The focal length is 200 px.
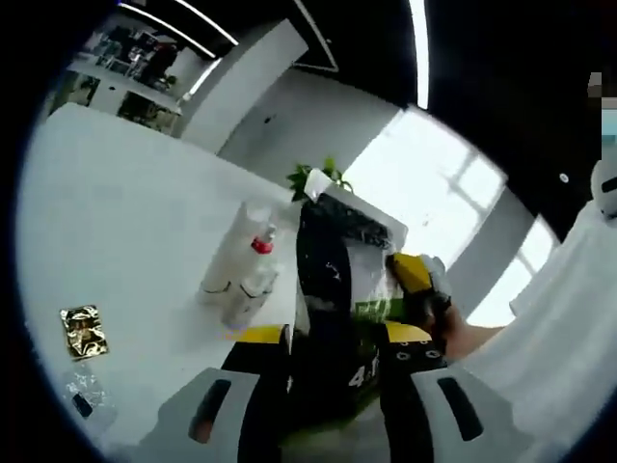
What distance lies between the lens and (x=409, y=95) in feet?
7.144

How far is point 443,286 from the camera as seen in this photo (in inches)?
7.14

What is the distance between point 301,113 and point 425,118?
5.801 feet

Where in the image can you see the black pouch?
(337, 289)

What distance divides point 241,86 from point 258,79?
0.264m

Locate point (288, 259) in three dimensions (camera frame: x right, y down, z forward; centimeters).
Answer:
(-12.7, 6.9, 63.1)

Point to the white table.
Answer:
[124,212]

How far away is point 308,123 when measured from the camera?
2.573m

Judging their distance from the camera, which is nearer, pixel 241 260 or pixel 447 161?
pixel 241 260

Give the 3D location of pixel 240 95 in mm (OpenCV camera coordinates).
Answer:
(-1174, -1894, 2023)

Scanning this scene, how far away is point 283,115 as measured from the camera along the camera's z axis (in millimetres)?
2682

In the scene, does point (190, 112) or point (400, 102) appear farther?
point (400, 102)

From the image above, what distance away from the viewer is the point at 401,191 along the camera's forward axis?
2.219 metres

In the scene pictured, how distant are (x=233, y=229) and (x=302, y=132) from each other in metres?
2.799

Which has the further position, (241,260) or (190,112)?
(190,112)

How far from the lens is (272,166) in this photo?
8.917 feet

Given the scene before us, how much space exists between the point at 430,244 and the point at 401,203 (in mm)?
579

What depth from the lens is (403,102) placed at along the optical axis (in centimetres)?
220.5

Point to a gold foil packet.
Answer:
(84, 332)

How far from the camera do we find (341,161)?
7.989 feet
